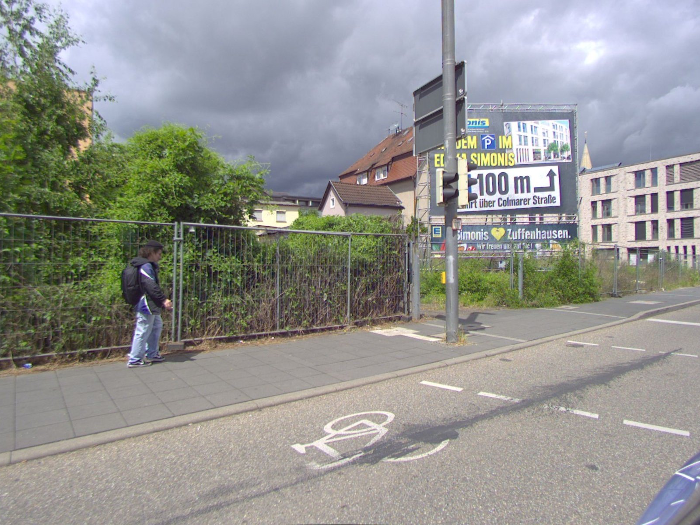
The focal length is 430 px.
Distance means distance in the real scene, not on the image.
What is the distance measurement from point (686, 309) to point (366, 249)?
1055cm

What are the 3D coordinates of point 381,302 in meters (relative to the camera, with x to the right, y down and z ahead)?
(0.72, 0.87, 9.95)

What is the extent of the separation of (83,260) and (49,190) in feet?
4.15

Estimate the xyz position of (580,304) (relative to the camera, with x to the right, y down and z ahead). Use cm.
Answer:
(716, 124, 1366)

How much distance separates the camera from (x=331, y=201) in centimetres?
3027

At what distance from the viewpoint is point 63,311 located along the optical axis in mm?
5977

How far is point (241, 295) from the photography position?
7.79 metres

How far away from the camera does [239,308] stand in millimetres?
7628

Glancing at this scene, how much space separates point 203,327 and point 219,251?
60.5 inches

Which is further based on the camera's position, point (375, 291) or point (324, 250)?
point (375, 291)

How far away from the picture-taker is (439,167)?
7.49 m

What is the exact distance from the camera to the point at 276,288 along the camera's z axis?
7.96 metres

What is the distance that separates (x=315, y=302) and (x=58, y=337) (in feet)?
13.9

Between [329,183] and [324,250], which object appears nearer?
[324,250]

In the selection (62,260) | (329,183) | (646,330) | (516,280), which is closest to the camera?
(62,260)

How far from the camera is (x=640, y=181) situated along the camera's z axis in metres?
60.5

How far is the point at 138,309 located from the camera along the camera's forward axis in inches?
227

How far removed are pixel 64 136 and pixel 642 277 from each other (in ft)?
77.0

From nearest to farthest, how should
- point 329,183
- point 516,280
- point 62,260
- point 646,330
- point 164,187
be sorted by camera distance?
point 164,187, point 62,260, point 646,330, point 516,280, point 329,183

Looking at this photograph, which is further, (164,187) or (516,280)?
(516,280)

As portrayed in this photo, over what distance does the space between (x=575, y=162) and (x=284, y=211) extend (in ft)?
131

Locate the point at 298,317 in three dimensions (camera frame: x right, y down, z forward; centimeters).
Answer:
(-98, 101, 824)

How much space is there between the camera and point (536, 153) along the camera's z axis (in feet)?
56.9
